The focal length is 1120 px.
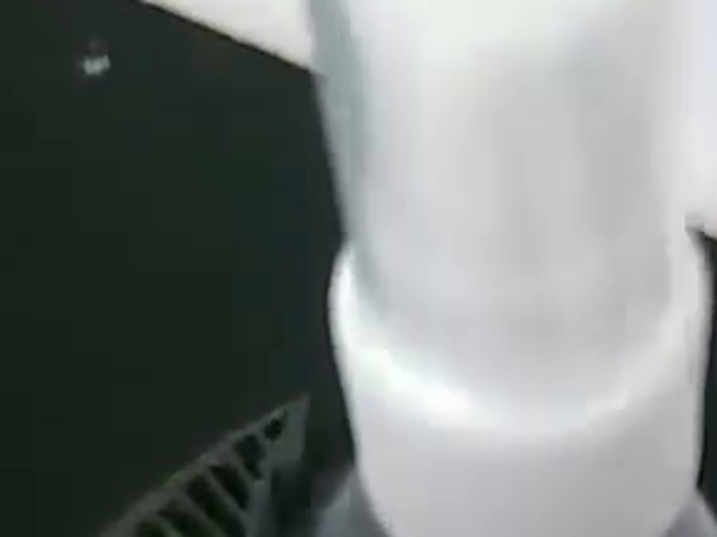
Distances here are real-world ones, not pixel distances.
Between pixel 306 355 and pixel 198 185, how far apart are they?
0.190 feet

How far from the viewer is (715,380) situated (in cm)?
22.7

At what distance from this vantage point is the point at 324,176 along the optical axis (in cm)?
27.0

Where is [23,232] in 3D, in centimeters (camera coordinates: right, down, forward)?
(-7.7, -0.8, 26.5)

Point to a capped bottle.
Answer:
(506, 250)

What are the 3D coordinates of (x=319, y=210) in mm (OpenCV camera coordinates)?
(-9, -14, 263)

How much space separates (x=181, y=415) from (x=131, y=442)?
1.1 centimetres

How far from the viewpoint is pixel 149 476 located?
22.0 cm

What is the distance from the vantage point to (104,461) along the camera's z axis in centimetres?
22.3

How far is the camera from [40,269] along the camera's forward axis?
25.7 centimetres

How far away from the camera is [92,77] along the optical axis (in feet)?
0.984

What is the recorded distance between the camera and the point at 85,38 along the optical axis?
31.1cm

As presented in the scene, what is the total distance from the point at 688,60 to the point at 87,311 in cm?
14.4

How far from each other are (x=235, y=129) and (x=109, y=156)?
0.101 ft

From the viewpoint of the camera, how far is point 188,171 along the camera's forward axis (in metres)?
0.274
